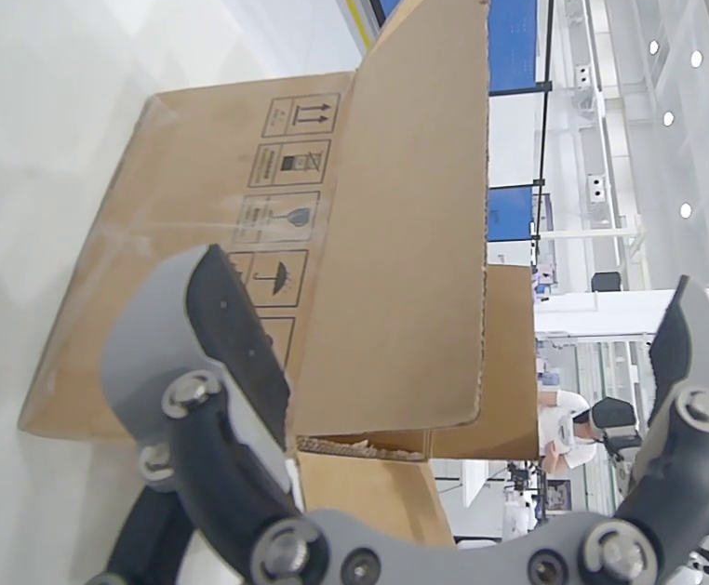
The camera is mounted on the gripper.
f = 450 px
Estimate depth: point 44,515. Approximately 27.9 centimetres.
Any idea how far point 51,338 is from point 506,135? Approximately 360.2 centimetres.
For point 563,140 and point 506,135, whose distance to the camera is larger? Point 563,140.
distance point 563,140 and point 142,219 Approximately 695.7 centimetres.
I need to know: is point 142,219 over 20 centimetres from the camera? Yes.
